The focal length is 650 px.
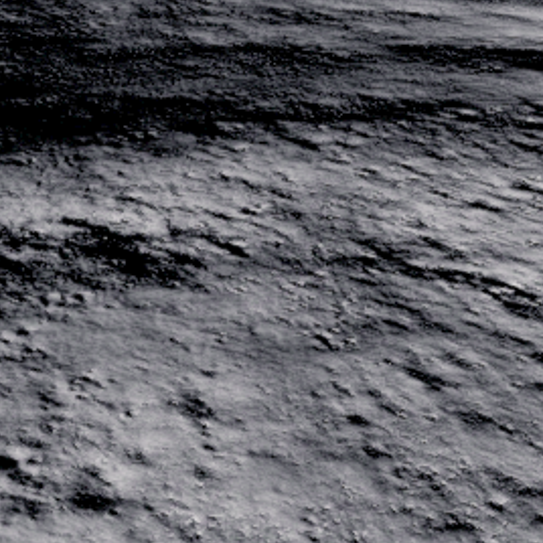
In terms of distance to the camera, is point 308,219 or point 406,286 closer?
point 406,286

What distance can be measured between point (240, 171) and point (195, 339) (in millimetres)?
14729

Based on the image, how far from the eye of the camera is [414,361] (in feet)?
46.8

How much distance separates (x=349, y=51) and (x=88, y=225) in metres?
33.2

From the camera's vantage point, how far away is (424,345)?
14.9 m

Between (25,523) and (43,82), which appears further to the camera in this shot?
(43,82)

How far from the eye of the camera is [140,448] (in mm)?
11953

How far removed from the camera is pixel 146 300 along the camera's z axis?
59.9 feet

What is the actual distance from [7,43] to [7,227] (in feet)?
114

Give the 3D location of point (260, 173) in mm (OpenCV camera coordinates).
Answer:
(-342, -4017, 28974)

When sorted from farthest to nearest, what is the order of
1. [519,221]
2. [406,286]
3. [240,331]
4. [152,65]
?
1. [152,65]
2. [519,221]
3. [406,286]
4. [240,331]

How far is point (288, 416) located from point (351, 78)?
1409 inches

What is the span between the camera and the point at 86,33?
57595 mm

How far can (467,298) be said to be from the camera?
56.0 feet

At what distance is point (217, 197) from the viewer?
26.4m

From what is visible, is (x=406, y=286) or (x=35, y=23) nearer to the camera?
(x=406, y=286)

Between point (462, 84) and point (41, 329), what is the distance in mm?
33260

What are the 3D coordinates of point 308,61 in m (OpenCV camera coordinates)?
(2.94, -14.54, 49.02)

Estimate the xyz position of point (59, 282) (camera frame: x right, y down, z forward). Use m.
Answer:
(-6.17, 0.47, 19.99)

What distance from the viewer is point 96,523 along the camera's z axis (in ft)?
33.2

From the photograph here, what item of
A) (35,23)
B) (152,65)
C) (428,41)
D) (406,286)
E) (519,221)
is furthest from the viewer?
(35,23)

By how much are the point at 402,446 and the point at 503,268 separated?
919 centimetres

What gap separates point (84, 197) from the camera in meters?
28.1
